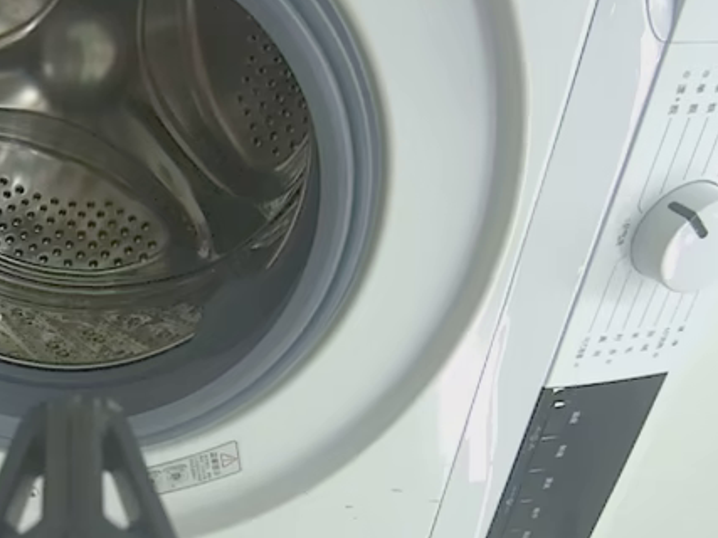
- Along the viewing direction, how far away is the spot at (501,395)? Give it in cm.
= 54.5
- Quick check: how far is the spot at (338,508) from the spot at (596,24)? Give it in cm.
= 31.1
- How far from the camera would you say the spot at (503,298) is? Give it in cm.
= 51.2
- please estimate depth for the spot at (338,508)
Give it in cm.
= 55.6
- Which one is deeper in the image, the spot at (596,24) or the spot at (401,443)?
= spot at (401,443)
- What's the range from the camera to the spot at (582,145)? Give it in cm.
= 48.0
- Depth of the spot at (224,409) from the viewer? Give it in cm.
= 52.0
